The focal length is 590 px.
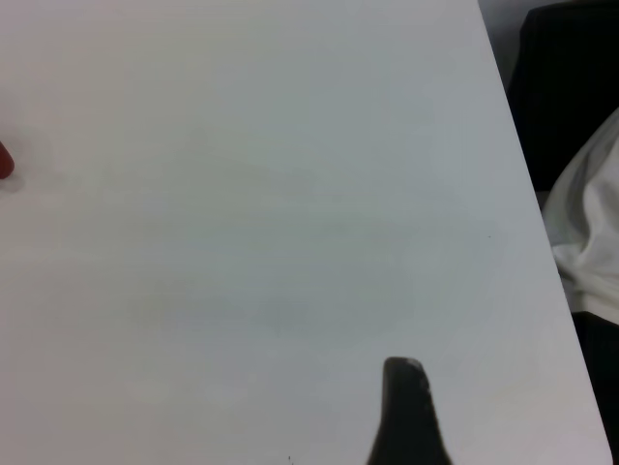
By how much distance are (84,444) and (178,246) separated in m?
0.173

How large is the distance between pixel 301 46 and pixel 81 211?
0.977 feet

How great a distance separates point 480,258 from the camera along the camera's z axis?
1.757 ft

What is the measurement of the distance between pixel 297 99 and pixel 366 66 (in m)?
0.092

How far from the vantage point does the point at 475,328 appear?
501 millimetres

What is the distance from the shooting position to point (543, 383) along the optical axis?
0.481 metres

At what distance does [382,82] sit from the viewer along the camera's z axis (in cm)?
63.5

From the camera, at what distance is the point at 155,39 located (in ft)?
2.103

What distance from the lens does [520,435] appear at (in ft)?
1.506

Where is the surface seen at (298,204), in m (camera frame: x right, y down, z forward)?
(-0.006, -0.031, 0.549)

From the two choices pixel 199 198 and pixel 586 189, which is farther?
pixel 586 189

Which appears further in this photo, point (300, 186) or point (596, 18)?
point (596, 18)

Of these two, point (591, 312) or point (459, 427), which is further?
point (591, 312)

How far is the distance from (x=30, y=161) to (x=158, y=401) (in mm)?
261

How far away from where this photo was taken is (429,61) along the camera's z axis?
657 mm

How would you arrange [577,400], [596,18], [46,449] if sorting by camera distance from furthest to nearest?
[596,18] > [577,400] > [46,449]

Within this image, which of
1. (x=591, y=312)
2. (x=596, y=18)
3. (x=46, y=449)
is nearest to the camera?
(x=46, y=449)

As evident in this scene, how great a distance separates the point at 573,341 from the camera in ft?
1.648

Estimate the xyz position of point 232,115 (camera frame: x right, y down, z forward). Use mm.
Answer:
(-73, -123, 597)

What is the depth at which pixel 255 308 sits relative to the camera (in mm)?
494

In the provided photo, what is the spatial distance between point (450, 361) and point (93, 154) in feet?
1.227

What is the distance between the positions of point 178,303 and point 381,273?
0.581ft

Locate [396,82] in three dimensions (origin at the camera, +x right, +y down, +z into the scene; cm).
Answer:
(9.9, -16.7, 63.7)
